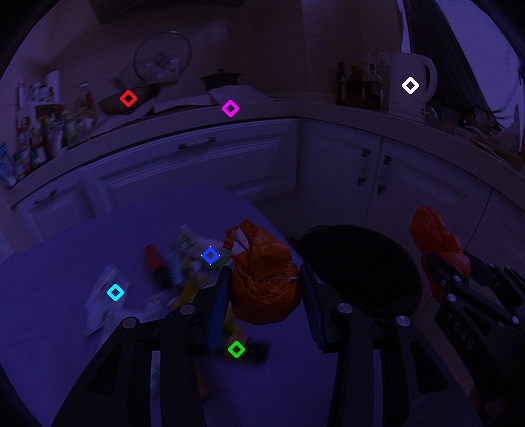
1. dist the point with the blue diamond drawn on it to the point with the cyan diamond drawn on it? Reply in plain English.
It's about 133 mm.
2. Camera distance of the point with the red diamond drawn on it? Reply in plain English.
Maybe 529 mm.
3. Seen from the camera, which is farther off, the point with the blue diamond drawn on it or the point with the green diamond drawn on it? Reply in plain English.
I think the point with the blue diamond drawn on it.
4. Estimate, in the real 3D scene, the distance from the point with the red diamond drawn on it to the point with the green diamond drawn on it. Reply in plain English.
Approximately 849 mm.
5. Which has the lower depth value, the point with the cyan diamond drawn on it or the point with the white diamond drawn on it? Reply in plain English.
the point with the cyan diamond drawn on it
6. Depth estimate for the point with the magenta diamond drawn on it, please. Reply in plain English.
581 mm, roughly.
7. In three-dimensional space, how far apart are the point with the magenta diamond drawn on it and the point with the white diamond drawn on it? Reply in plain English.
Estimated: 626 mm.
